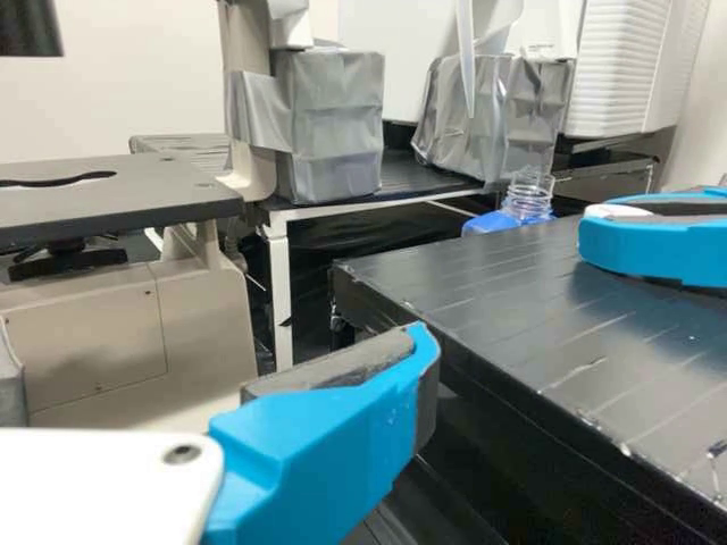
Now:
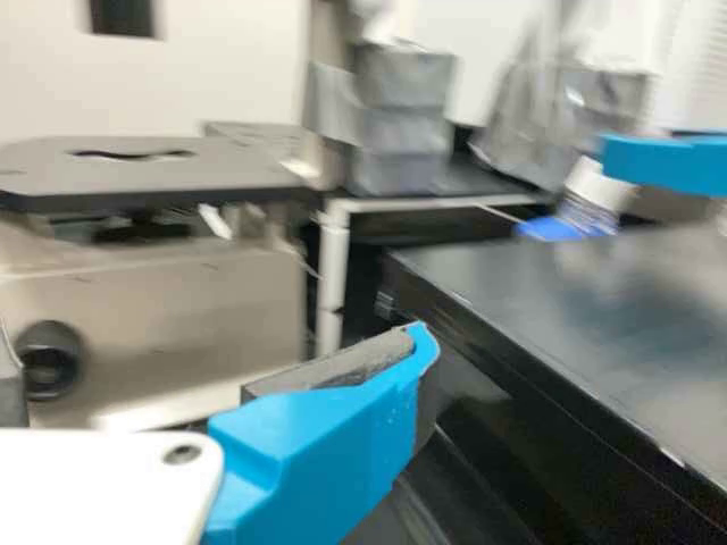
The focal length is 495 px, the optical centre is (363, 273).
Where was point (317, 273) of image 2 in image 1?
[263, 286]
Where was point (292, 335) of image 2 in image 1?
[248, 353]
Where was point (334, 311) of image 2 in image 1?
[283, 324]
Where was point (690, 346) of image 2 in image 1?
[629, 328]
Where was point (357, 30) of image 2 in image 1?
[275, 33]
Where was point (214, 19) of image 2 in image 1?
[128, 27]
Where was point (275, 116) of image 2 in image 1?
[205, 123]
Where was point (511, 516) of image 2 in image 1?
[478, 513]
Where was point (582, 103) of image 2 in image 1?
[507, 93]
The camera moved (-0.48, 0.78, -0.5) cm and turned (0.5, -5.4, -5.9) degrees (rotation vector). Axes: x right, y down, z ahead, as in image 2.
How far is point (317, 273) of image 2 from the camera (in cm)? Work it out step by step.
Same point in image 1: (263, 286)
Lens distortion: small
Corrected for the turn = (263, 286) rotated by (-0.5, 5.4, 5.9) degrees = (310, 282)
Disparity in y = 282 - 273 = 9 px, too small to triangulate
Depth ≈ 42.6 cm
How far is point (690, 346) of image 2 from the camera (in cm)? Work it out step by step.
Same point in image 1: (629, 328)
Lens distortion: small
Corrected for the turn = (629, 328) rotated by (-0.5, 5.4, 5.9) degrees = (685, 367)
Disparity in y = 367 - 346 = 21 px
Pixels from centre = 367 - 273 = 94 px
Depth = (focal length × move down - pixels from centre × move ahead) / disparity = (495 × 0.78 - 94 × (-0.5)) / 21 = (386.1 - (-47)) / 21 = 433.1 / 21 = 20.6 cm
